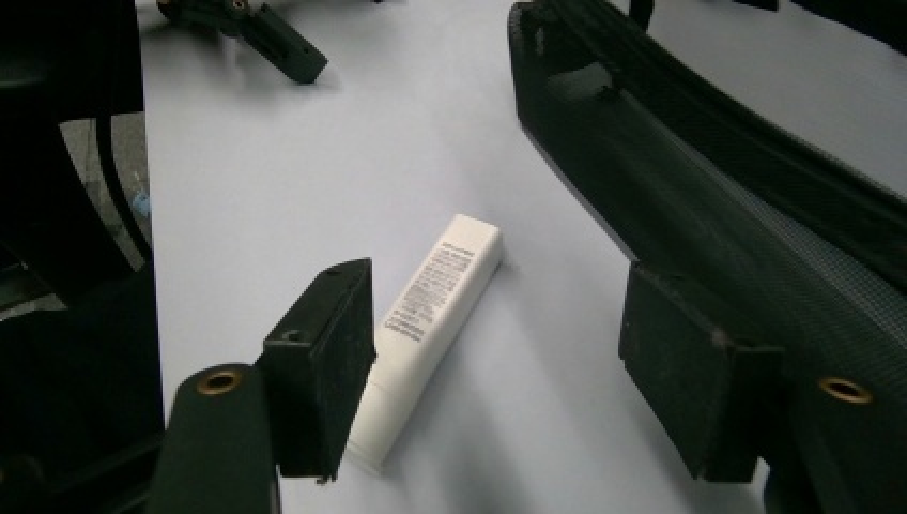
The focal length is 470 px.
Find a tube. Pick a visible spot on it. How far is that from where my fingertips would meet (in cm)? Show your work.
Where the fingertips would meet: pixel (489, 292), depth ≈ 11.2 cm
Tube: pixel (433, 322), depth ≈ 14.5 cm
Forward = object depth - fingertip depth = 14.5 - 11.2 = 3.3 cm
Right of the fingertips ≈ -1.5 cm
Down from the fingertips ≈ 1.2 cm
Total distance = √(forward² + right² + down²) = √(3.3² + (-1.5)² + 1.2²) = 3.8 cm
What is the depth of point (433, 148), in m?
0.224
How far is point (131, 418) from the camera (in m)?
0.249
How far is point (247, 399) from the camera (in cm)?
6.4
